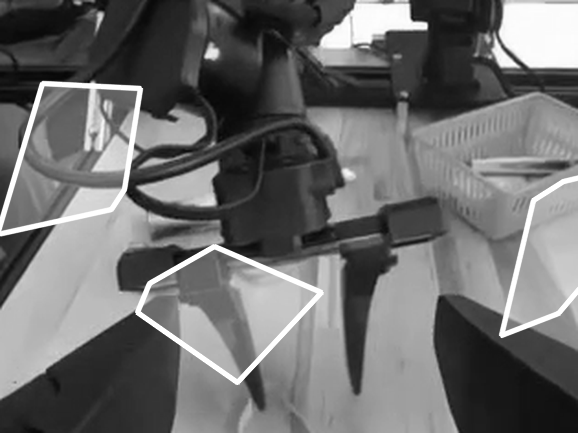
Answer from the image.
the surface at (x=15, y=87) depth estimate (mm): 708
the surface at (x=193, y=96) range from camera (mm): 273
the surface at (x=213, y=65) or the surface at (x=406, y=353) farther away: surface at (x=406, y=353)
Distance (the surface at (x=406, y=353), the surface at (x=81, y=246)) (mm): 269
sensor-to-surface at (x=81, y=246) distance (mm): 478
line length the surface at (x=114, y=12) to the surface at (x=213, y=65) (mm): 57
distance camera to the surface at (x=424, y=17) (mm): 636
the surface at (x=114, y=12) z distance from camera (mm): 287
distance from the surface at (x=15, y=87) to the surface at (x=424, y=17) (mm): 486
